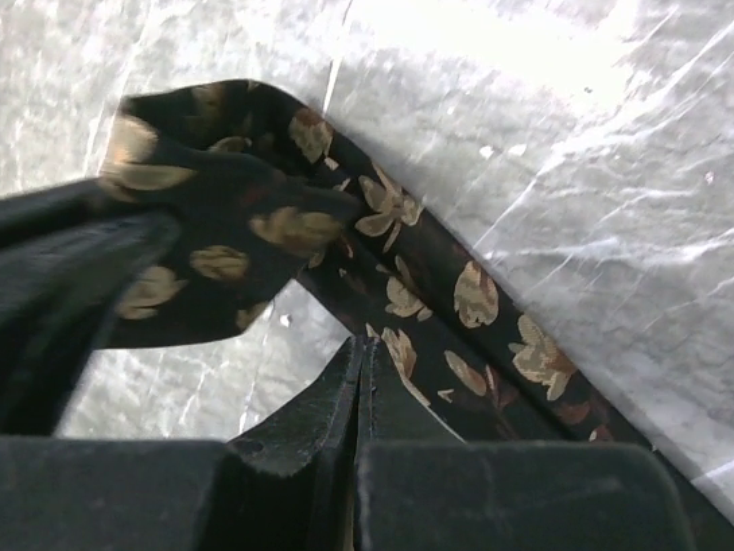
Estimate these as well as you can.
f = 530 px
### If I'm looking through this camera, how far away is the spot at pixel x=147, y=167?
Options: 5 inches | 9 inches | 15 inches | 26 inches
5 inches

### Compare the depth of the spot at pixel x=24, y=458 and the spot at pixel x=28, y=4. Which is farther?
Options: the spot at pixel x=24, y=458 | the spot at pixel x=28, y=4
the spot at pixel x=28, y=4

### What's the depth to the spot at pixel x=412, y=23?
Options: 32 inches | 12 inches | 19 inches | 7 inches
7 inches

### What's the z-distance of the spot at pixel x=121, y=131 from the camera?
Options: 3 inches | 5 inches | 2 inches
5 inches

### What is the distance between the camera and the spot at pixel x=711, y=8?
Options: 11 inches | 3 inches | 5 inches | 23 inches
5 inches

